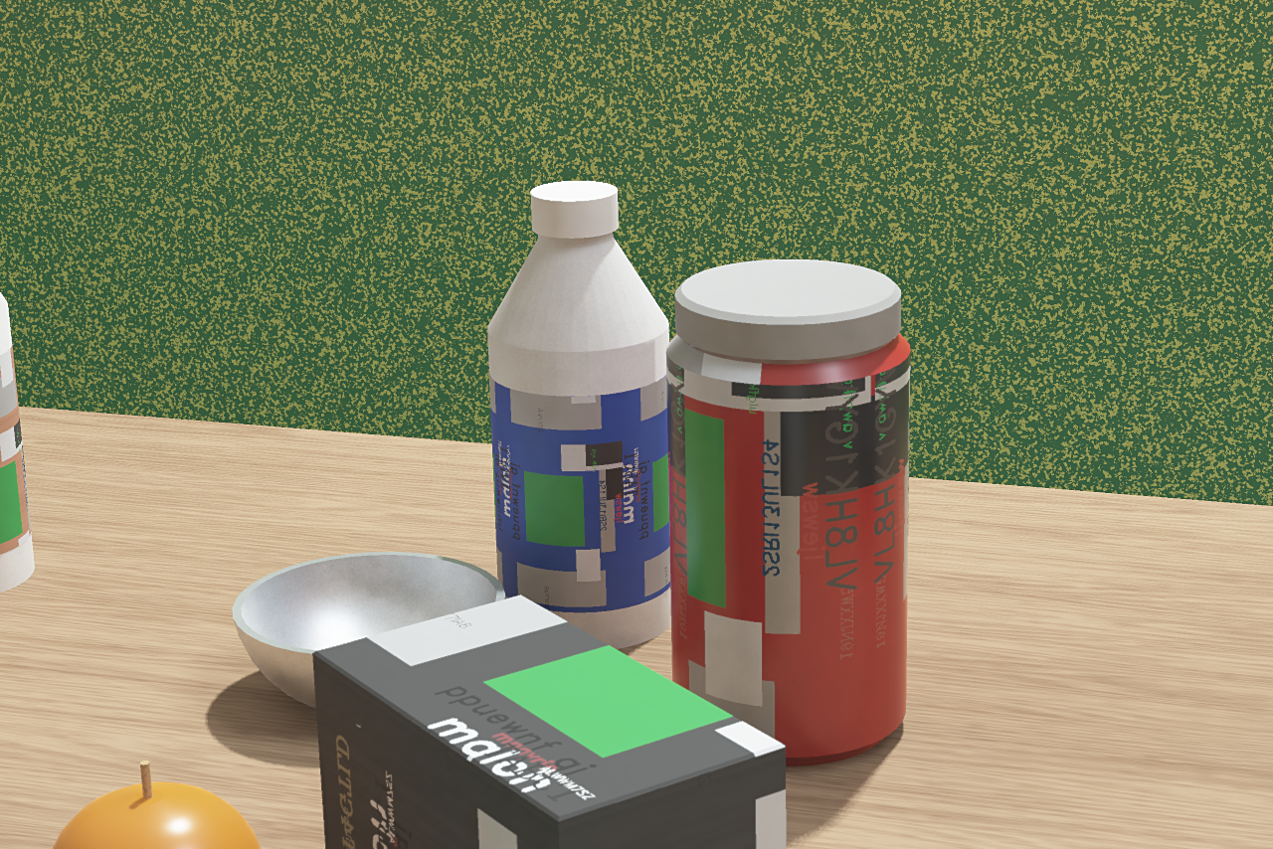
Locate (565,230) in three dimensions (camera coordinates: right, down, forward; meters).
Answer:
(-0.024, -0.066, 0.889)

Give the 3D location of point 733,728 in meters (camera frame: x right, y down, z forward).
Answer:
(0.025, 0.078, 0.672)

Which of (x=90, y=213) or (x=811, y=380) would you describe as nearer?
(x=811, y=380)

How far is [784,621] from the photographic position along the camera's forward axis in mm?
809

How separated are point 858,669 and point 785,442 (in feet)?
0.266

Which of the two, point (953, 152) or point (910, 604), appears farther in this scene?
point (953, 152)

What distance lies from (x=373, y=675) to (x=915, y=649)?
268 mm

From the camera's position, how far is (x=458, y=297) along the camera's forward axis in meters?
1.375

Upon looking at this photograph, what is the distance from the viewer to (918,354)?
1311 mm

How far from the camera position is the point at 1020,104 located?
4.120 ft

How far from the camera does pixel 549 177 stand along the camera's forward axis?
4.393 feet

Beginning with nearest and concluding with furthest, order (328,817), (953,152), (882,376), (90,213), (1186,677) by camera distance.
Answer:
1. (328,817)
2. (882,376)
3. (1186,677)
4. (953,152)
5. (90,213)

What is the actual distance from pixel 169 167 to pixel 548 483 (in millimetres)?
568

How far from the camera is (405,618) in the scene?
919 mm

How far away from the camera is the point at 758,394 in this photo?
78.7cm

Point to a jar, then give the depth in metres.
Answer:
[791, 501], 0.796 metres

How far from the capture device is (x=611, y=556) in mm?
911
